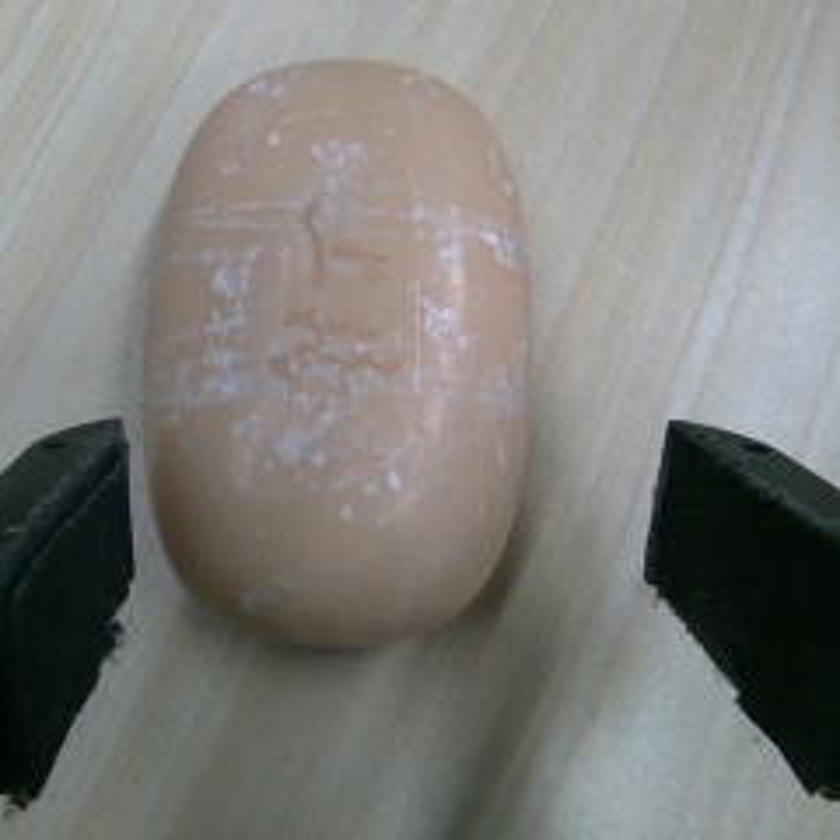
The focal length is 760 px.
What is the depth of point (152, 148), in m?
0.141
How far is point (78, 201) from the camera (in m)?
0.139
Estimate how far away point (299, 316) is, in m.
0.106
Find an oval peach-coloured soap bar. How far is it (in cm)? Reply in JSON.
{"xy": [337, 323], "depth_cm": 10.6}
